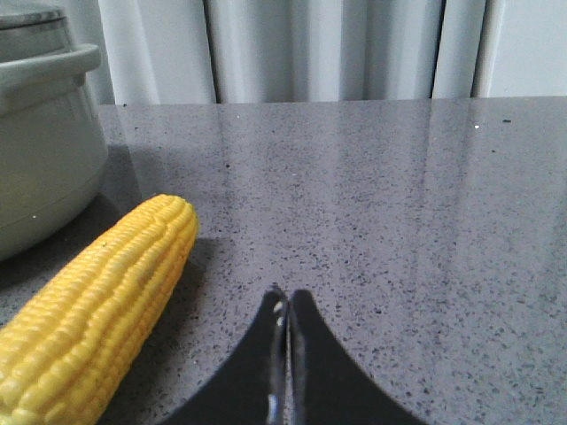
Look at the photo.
Aligning the TCP with the pot at <54, 152> requires a shift to the left.
Compared with the fingertips, the yellow corn at <69, 347> sits off to the side by seventy-six millimetres left.
Depth-wise, along the approach, the pot at <54, 152> lies in front of the fingers by one hundred sixty-one millimetres.
To be level with the yellow corn at <69, 347>, the gripper must still advance twenty-eight millimetres.
